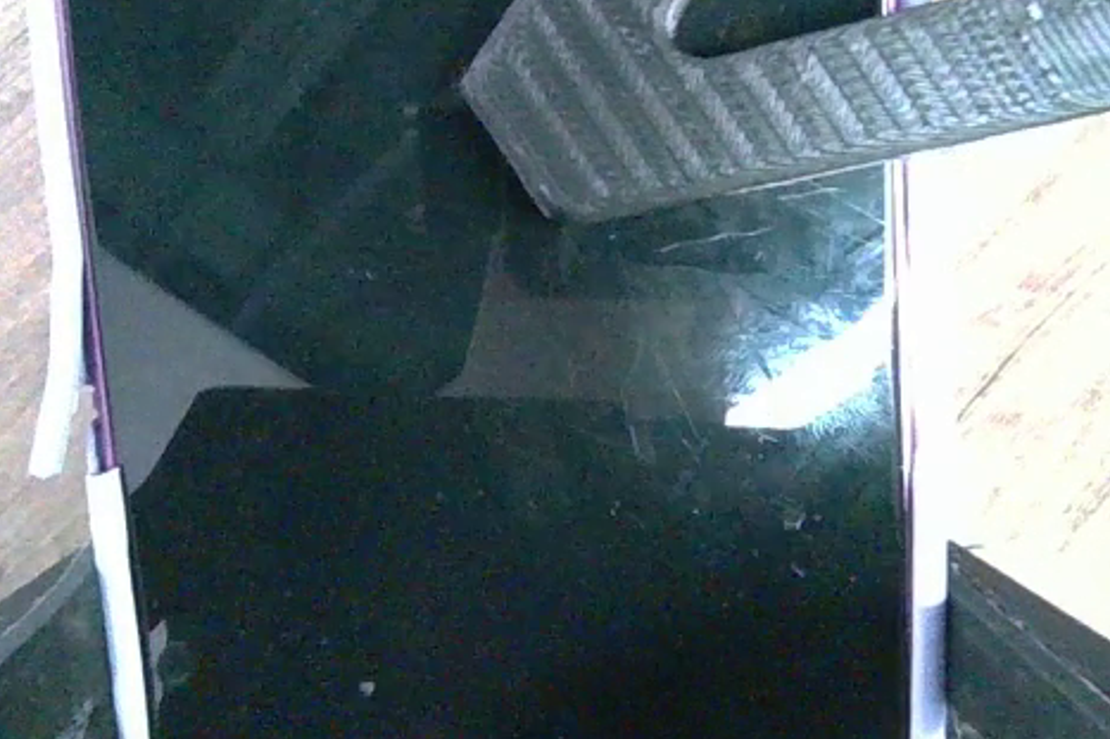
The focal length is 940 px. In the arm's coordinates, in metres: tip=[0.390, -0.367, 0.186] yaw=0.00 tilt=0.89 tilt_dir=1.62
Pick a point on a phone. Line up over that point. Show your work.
Phone: at (519, 504)
Where the gripper would land: (517, 601)
Error right in the picture ≈ 0.001 m
Error up in the picture ≈ 0.006 m
Picture right, in the arm's axes = (cos(yaw), sin(yaw)) = (cos(0.00), sin(0.00)) = (1.000, 0.000)
Picture up, in the arm's axes = (-sin(yaw), cos(yaw)) = (0.000, 1.000)
Move = error right × picture right + error up × picture up = 0.001 × (1.000, 0.000) + 0.006 × (0.000, 1.000) = (0.001, 0.006) m
Target = tip + move = (0.390, -0.367) + (0.001, 0.006) = (0.391, -0.361) m
Distance to move = √(0.001² + 0.006²) = 0.006 m
Lined up to begin with (within 0.02 m)? 0.006 < 0.02, so yes
